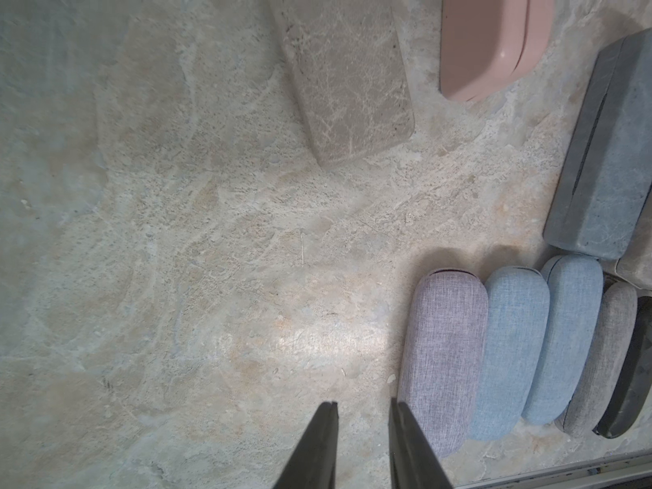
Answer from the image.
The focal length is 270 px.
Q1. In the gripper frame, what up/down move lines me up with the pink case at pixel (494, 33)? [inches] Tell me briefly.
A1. The gripper should go 4.8 inches up.

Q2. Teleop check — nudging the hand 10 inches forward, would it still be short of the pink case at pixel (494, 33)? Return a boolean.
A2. false

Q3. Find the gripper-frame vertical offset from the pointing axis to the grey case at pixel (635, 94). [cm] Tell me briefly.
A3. It's 9.8 centimetres up.

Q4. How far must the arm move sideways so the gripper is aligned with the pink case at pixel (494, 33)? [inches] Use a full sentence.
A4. The horizontal offset in the image from the tool tip to the pink case at pixel (494, 33) is 2.7 inches to the right.

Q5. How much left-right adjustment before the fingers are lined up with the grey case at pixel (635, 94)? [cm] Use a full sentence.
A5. Laterally, the grey case at pixel (635, 94) lies away from the gripper tips by 21.1 centimetres to the right.

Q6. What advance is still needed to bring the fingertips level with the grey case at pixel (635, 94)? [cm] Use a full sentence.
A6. Moving straight along its axis, the tool tip reaches the level of the grey case at pixel (635, 94) after 18.2 centimetres.

